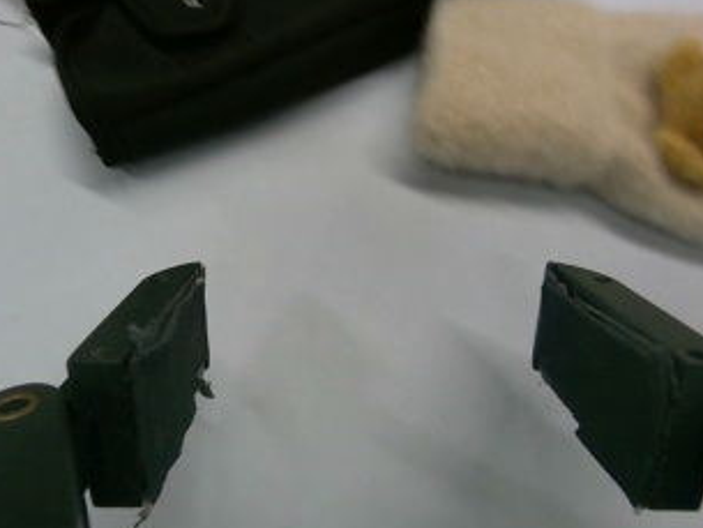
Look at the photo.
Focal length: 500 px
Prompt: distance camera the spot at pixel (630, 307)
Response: It's about 77 millimeters away.

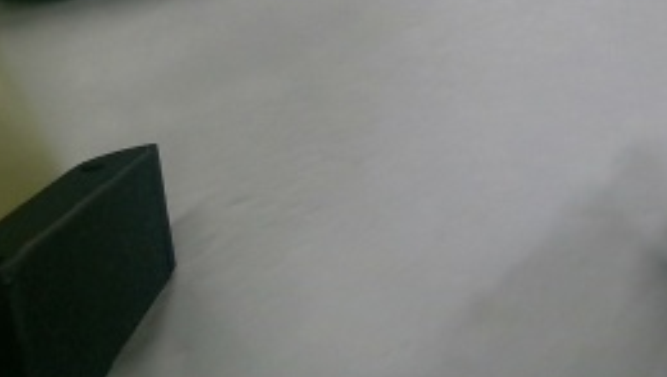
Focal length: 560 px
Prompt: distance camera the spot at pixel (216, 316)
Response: It's about 100 millimeters away.

